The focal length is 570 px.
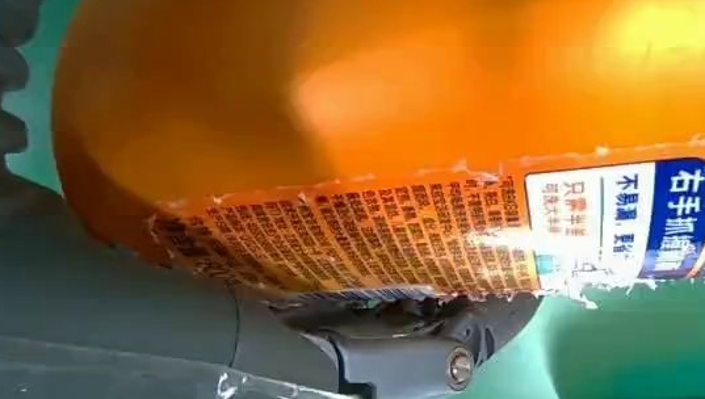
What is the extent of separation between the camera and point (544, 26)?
7.3 cm

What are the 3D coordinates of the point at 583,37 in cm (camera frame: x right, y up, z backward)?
(3.0, 2.1, -7.1)

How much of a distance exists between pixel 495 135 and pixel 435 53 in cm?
1.4

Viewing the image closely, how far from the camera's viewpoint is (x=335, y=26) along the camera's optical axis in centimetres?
8.2

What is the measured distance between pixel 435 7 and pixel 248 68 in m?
0.029

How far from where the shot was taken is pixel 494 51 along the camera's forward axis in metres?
0.076

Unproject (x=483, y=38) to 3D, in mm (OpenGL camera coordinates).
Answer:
(18, 22, -76)

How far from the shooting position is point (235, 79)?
0.088 meters

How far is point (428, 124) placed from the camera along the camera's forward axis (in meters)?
0.081

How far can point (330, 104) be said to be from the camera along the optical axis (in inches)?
3.27

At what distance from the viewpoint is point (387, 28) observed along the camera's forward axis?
79mm

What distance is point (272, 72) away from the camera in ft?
0.279

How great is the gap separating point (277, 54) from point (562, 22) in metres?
0.041

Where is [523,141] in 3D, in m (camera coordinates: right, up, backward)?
(0.024, 0.008, -0.078)

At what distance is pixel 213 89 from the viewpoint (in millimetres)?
90
